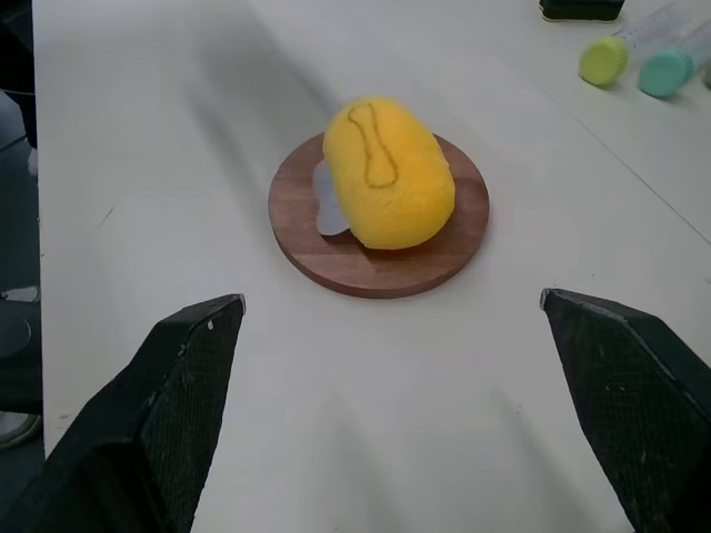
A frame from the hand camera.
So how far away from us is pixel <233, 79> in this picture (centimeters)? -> 37.0
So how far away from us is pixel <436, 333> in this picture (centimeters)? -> 24.4
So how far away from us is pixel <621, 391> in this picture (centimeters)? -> 7.4
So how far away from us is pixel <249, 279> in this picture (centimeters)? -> 26.3
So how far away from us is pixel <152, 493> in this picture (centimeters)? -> 6.0
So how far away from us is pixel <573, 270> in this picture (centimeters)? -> 26.7
